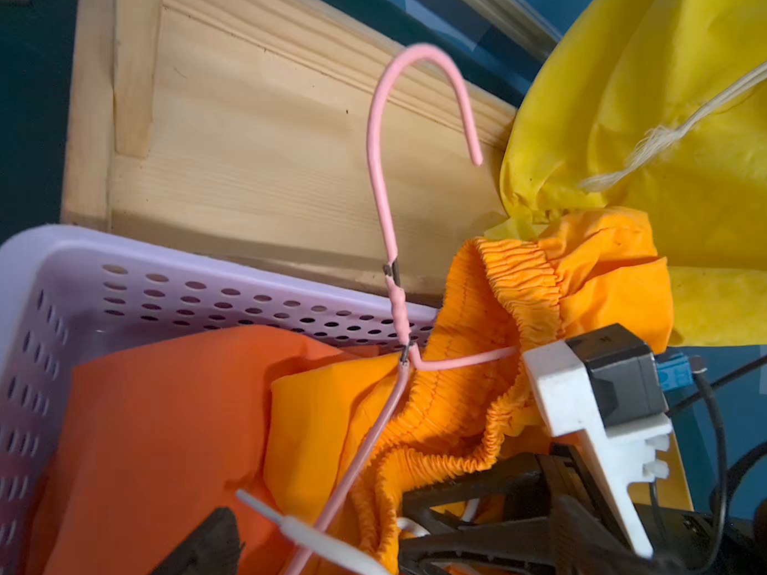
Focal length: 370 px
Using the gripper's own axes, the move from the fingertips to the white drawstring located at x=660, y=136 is 21.7 cm to the right, 6.1 cm up and 26.2 cm forward.
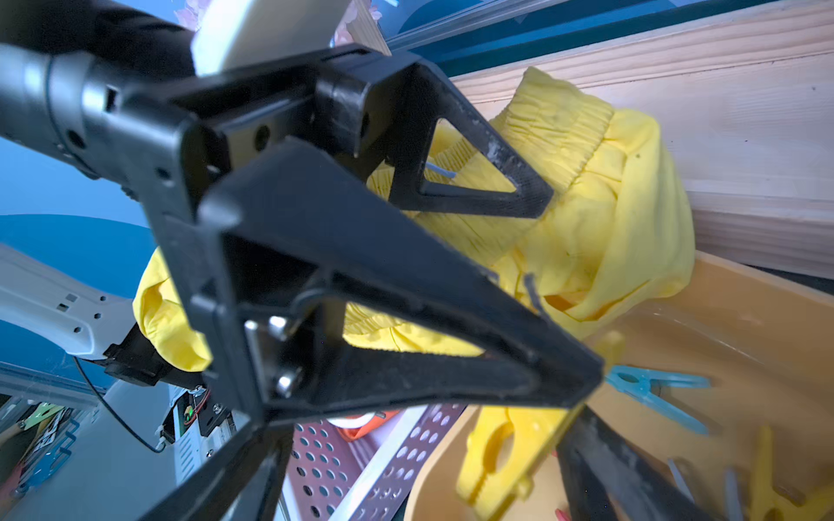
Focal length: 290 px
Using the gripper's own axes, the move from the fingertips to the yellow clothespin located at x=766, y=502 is 17.6 cm to the right, 8.9 cm down and 1.7 cm forward.
